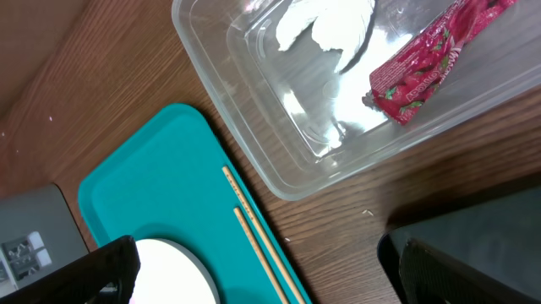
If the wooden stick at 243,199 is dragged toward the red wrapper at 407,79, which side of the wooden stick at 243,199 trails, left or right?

left

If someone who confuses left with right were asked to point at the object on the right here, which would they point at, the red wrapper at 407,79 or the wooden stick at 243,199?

the wooden stick

